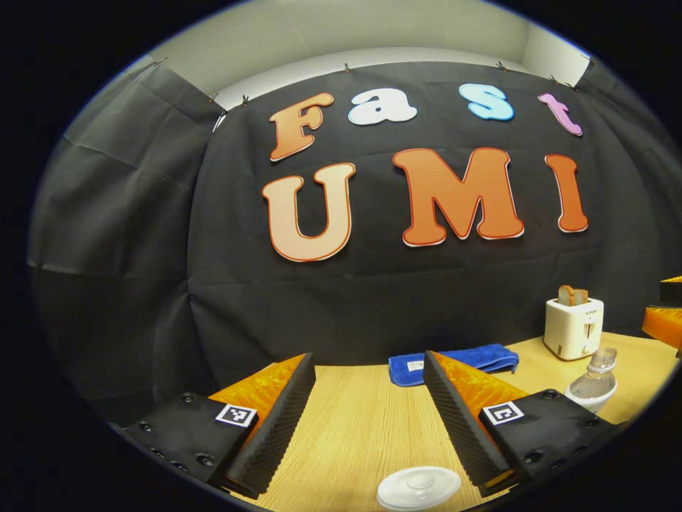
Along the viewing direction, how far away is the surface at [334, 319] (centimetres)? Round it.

65 centimetres.

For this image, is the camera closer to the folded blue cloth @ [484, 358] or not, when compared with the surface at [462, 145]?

Yes.

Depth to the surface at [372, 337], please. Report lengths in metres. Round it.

0.62 metres.

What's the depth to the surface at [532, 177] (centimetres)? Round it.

47 centimetres.

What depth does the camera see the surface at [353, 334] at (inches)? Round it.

25 inches.

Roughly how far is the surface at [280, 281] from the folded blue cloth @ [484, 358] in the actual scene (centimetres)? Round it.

63 centimetres.

